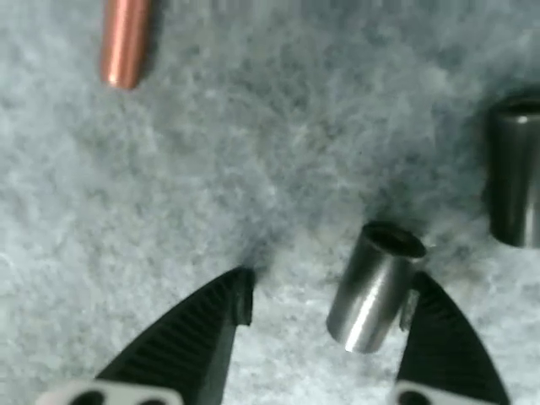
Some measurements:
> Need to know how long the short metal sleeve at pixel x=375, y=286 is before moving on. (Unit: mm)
35 millimetres, roughly.
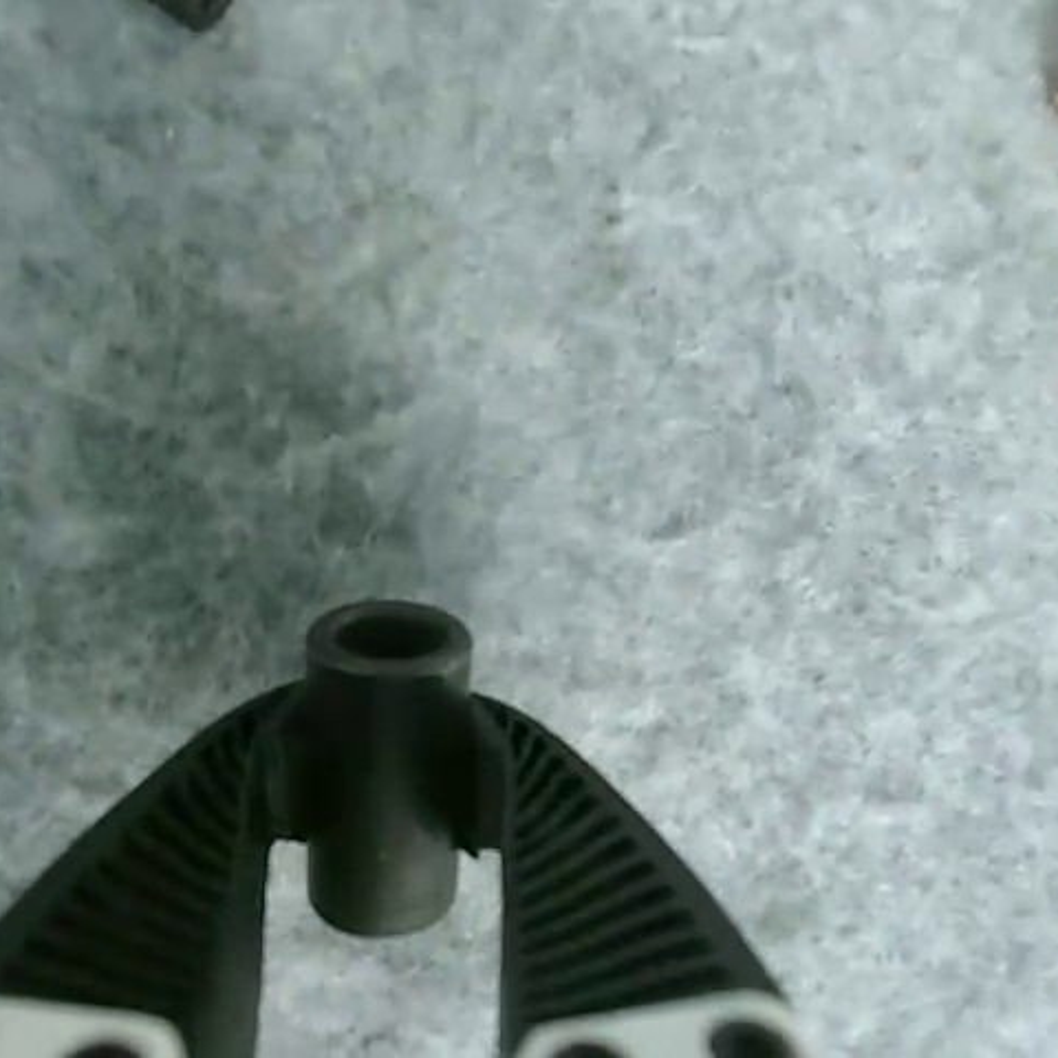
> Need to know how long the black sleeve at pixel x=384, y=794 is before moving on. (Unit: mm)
38 millimetres, roughly.
